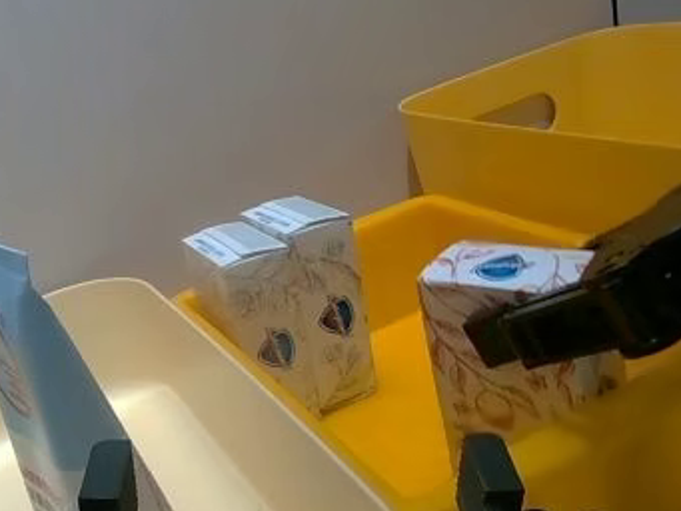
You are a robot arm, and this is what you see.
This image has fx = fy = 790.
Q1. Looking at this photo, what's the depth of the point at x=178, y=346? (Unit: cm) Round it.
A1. 40 cm.

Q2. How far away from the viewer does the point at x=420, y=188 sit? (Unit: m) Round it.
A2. 0.56 m.

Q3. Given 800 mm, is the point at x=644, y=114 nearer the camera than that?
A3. Yes.

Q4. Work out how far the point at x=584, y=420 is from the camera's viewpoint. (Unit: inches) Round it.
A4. 10 in.

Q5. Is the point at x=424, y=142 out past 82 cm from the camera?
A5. No.

